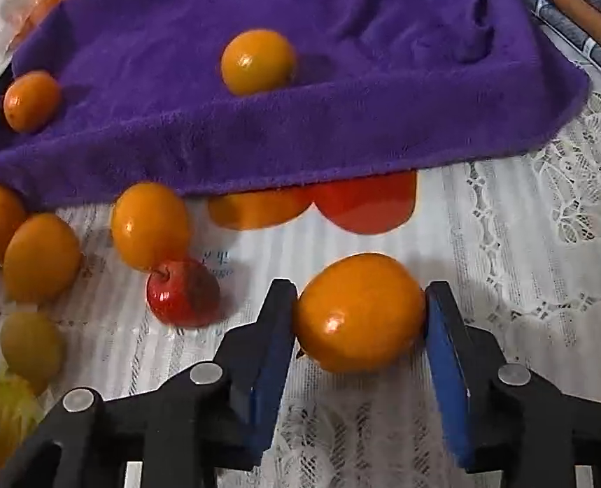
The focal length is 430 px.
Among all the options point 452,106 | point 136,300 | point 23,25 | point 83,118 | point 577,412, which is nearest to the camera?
point 577,412

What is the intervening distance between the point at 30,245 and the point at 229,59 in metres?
0.118

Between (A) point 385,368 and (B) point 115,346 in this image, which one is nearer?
(A) point 385,368

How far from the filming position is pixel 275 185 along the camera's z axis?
164 millimetres

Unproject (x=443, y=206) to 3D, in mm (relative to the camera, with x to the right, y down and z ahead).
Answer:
(50, -13, 145)

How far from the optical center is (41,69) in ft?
0.883

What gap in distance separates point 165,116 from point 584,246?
156 mm

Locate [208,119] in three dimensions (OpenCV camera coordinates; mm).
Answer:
(-33, -43, 146)

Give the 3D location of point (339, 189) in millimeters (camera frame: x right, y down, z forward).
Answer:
(15, -21, 161)

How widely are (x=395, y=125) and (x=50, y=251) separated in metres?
0.142

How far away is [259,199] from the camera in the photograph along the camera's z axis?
0.168 m

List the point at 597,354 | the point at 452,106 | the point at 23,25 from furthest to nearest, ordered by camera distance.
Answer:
the point at 23,25 > the point at 452,106 > the point at 597,354

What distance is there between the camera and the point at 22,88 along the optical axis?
22.1 cm

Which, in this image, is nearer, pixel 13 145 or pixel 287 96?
pixel 287 96

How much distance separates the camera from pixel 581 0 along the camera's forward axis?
144 millimetres

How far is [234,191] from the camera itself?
0.550ft

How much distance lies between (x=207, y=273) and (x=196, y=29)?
0.192 meters

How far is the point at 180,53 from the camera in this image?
0.240 meters

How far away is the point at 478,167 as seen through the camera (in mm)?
149

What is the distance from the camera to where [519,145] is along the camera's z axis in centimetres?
14.1

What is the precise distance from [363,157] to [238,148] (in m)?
0.045

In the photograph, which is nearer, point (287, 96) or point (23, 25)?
point (287, 96)

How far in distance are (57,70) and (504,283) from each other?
0.333 metres
